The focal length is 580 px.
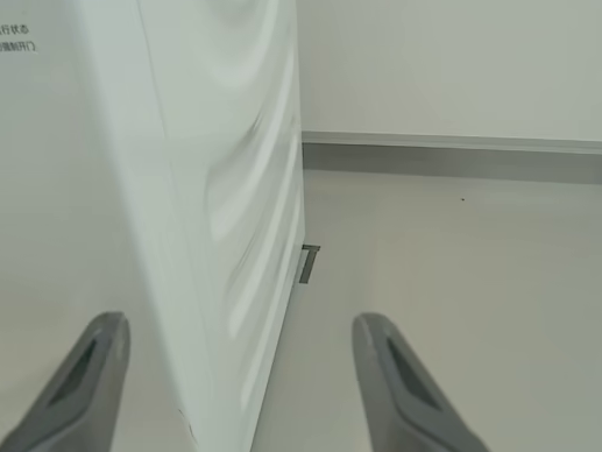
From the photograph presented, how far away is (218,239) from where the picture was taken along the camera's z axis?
0.393 meters

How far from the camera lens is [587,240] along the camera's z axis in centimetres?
81.1

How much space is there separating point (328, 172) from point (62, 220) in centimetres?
75.6

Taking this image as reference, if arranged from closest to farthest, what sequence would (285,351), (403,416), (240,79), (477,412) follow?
1. (403,416)
2. (240,79)
3. (477,412)
4. (285,351)

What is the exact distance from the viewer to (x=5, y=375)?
1.111 feet

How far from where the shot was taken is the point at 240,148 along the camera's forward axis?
45.2 cm

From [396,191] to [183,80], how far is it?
64.9 cm

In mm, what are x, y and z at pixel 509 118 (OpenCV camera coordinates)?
(275, -142, 862)

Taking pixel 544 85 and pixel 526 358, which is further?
pixel 544 85

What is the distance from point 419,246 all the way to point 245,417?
1.340 feet

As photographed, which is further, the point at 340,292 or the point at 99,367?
the point at 340,292

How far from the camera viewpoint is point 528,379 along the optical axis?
2.009 ft

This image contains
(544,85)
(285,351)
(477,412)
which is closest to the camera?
(477,412)

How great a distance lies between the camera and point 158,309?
28.9 centimetres

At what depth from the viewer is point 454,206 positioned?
89.1 centimetres

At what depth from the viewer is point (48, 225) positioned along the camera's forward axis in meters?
0.261

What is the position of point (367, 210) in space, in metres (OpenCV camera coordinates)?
(0.091, -0.022, 0.897)

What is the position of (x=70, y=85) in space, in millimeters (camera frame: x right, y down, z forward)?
(-91, -55, 222)

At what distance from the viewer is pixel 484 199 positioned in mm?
902

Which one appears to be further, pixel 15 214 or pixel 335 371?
pixel 335 371

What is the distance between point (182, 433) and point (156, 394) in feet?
0.134

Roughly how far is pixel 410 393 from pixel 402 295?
2.134 ft

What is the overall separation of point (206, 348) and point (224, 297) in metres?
0.050
